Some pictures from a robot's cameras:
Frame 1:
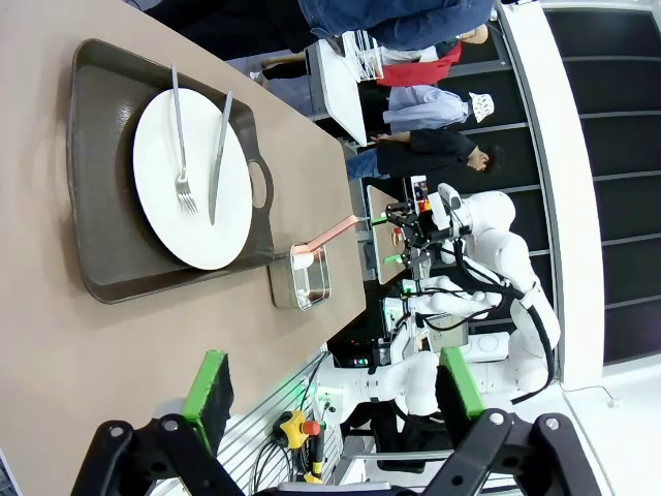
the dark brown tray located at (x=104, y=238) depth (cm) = 34.7
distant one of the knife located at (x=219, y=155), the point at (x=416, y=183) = point at (x=416, y=183)
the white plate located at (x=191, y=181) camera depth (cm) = 48.4
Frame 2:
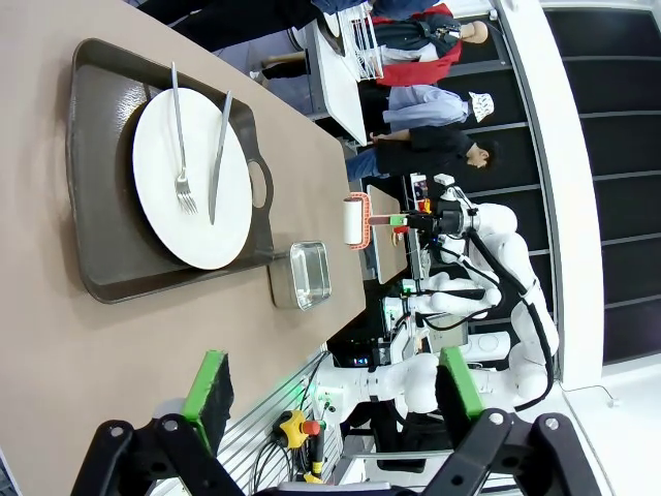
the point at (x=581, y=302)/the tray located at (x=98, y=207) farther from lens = point at (x=581, y=302)
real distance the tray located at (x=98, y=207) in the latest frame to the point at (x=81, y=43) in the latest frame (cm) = 18.1
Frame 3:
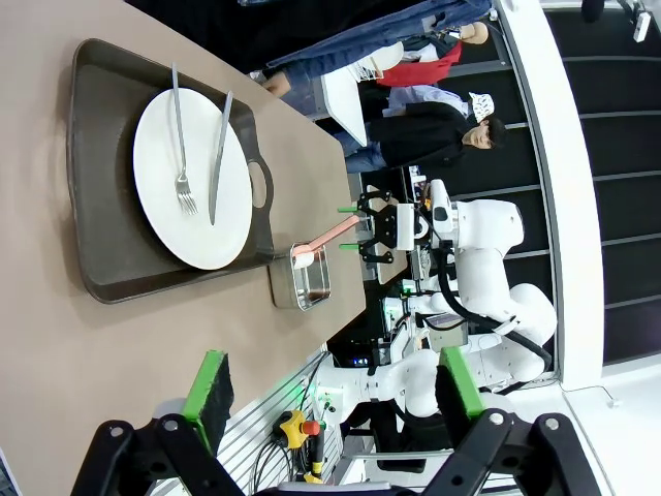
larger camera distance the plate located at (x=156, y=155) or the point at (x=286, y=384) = point at (x=286, y=384)
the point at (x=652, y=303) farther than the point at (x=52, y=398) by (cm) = 341.3
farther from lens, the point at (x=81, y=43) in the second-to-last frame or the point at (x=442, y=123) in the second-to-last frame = point at (x=442, y=123) in the second-to-last frame
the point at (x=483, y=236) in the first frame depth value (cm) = 80.6
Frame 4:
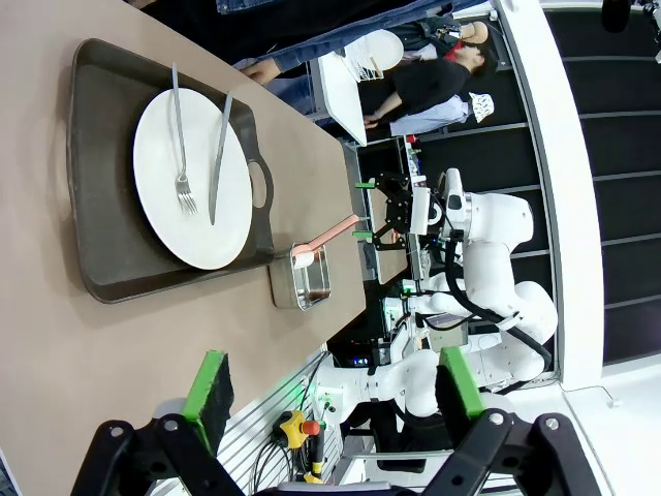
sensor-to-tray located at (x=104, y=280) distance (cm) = 34.1
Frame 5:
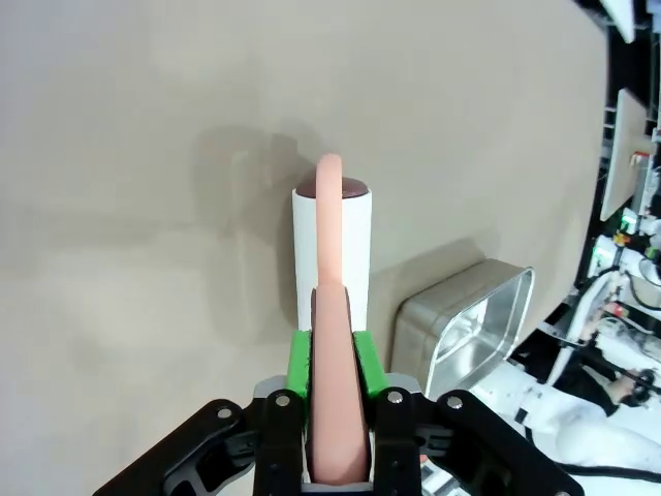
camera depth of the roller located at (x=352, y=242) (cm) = 19.8
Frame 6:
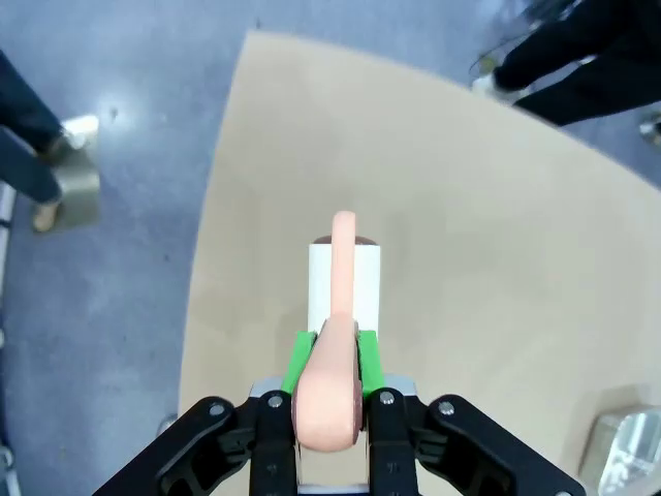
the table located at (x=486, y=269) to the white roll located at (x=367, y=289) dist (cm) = 21.0
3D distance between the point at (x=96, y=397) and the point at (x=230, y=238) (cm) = 113.3
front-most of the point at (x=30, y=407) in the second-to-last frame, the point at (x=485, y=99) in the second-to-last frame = point at (x=30, y=407) in the second-to-last frame
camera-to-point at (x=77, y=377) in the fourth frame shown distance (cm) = 29.0
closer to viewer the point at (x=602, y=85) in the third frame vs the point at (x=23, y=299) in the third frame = point at (x=23, y=299) in the third frame
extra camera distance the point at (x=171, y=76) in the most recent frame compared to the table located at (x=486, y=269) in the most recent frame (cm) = 77.2
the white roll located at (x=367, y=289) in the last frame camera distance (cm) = 20.9
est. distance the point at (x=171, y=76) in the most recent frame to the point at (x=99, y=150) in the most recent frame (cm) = 35.7
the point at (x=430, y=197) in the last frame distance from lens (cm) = 35.2
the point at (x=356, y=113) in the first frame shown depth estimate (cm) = 164.9
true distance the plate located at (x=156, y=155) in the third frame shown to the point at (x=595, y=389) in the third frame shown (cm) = 514.2
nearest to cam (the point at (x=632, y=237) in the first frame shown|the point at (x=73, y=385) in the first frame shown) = point at (x=73, y=385) in the first frame shown
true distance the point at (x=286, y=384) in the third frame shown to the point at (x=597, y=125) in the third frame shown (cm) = 477.6
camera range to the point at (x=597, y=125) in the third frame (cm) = 363.7
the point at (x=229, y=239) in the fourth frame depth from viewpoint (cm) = 54.7
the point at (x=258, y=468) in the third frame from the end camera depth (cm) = 77.4
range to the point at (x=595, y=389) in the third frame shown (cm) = 365.6
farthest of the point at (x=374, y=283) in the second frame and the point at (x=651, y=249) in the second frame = point at (x=651, y=249) in the second frame
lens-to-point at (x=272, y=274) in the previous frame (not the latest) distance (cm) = 23.0
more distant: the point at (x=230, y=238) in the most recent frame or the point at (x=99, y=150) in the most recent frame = point at (x=99, y=150) in the most recent frame
